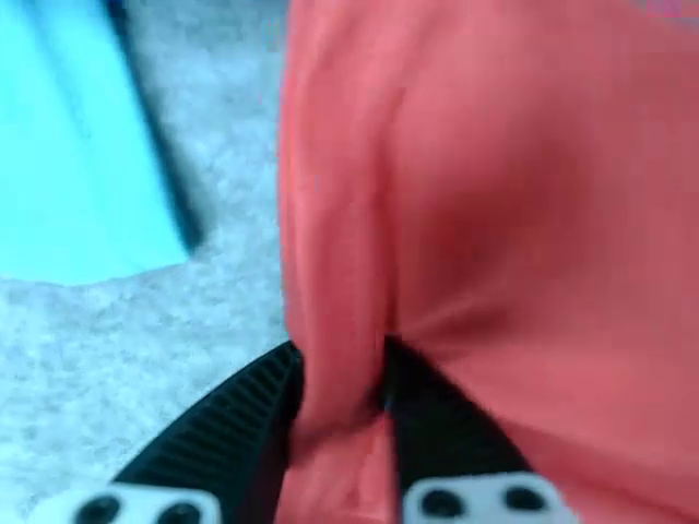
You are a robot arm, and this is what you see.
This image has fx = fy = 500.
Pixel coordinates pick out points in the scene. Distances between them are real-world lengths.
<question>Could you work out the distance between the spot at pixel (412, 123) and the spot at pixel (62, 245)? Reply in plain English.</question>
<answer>The distance from the spot at pixel (412, 123) to the spot at pixel (62, 245) is 6.4 cm.</answer>
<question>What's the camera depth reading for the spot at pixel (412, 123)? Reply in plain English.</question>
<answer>Measured from the camera, the spot at pixel (412, 123) is 8.4 cm away.</answer>
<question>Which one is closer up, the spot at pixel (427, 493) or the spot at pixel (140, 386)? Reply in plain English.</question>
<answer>Comparing how far the spot at pixel (427, 493) and the spot at pixel (140, 386) are from the camera, the nearer is the spot at pixel (427, 493).</answer>
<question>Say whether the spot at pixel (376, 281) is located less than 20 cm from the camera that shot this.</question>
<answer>Yep</answer>
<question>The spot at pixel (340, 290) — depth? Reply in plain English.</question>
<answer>The camera depth at the spot at pixel (340, 290) is 9.9 cm.</answer>
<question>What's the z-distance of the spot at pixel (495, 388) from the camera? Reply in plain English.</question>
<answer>The spot at pixel (495, 388) sits 11.5 cm from the camera.</answer>
